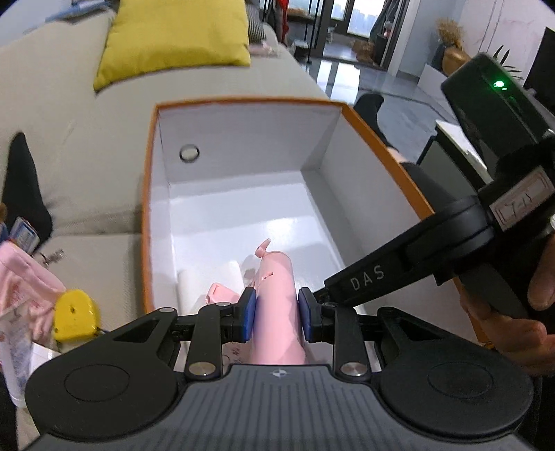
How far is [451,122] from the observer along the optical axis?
173.0 centimetres

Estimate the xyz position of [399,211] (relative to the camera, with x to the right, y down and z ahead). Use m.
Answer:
(0.115, -0.025, 0.232)

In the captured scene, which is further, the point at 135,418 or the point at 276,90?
the point at 276,90

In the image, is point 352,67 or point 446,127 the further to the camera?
point 352,67

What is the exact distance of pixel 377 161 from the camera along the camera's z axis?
0.248 metres

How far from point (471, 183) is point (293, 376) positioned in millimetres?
749

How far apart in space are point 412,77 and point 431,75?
0.287m

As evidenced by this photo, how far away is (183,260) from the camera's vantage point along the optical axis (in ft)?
0.830

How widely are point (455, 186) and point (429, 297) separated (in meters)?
0.625

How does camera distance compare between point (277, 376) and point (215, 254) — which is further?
point (215, 254)

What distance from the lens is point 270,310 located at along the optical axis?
12.5cm

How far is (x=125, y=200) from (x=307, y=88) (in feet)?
1.655

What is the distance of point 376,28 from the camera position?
244.2 centimetres

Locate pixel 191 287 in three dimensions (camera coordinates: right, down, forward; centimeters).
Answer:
(-7.4, 4.2, 21.6)

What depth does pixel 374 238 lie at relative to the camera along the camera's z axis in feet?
0.894

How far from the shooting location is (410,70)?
216.4cm

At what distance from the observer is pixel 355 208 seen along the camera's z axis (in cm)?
29.9

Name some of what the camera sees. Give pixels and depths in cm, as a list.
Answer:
- pink toy [275,312]: 12.3 cm
